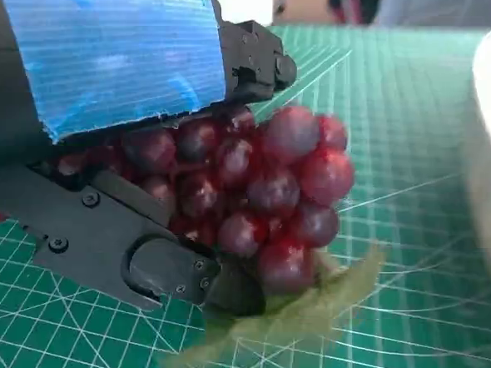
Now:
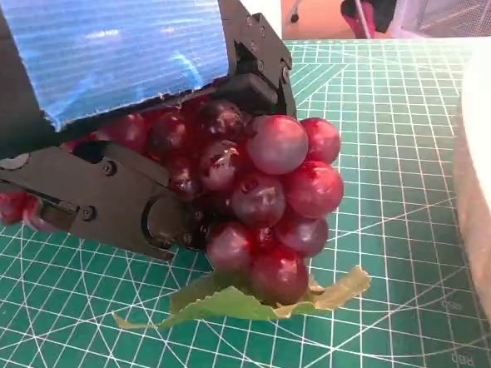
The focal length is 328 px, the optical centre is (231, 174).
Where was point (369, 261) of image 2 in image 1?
[382, 229]
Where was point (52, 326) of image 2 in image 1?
[79, 291]
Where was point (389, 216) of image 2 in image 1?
[398, 189]
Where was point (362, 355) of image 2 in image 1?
[380, 311]
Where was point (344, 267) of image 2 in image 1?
[360, 235]
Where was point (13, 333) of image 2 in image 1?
[41, 297]
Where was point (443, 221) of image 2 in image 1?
[448, 195]
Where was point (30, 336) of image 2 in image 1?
[58, 300]
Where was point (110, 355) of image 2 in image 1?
[140, 316]
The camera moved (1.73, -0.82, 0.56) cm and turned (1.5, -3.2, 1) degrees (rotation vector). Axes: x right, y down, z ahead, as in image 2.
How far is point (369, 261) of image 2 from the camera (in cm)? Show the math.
Same point in image 1: (382, 229)
Lens distortion: small
With the camera's turn undone = (382, 229) rotated by (-1.5, 3.2, -1) degrees = (407, 237)
Parallax in x = 407 - 369 = 38 px
Pixels from centre = 407 - 231 = 176 px
Depth = (focal length × move right - pixels from centre × move ahead) / parallax = (328 × 1.73 - 176 × 0.56) / 38 = (567.44 - 98.56) / 38 = 468.88 / 38 = 12.3 cm
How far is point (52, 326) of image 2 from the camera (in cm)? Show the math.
Same point in image 1: (79, 291)
Lens distortion: small
With the camera's turn undone = (79, 291) rotated by (-1.5, 3.2, -1) degrees = (101, 300)
Parallax in x = 101 - 52 = 49 px
Pixels from centre = 101 - 231 = -130 px
Depth = (focal length × move right - pixels from centre × move ahead) / parallax = (328 × 1.73 - (-130) × 0.56) / 49 = (567.44 - (-72.8)) / 49 = 640.24 / 49 = 13.1 cm
